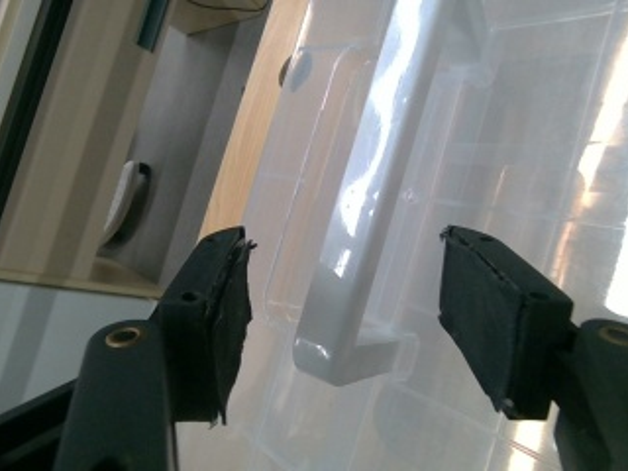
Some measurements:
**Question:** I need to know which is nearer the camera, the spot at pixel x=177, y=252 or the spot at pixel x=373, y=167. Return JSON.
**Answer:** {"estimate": "spot at pixel x=373, y=167"}

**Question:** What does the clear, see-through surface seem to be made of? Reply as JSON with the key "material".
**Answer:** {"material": "plastic"}

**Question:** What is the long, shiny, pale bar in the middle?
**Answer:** It looks like a handle on a clear plastic container or drawer.

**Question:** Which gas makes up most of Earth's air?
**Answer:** Nitrogen

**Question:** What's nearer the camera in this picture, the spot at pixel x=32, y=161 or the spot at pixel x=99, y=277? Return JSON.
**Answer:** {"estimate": "spot at pixel x=32, y=161"}

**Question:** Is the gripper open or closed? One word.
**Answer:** Open

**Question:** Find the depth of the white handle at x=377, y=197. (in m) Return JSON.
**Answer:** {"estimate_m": 0.11}

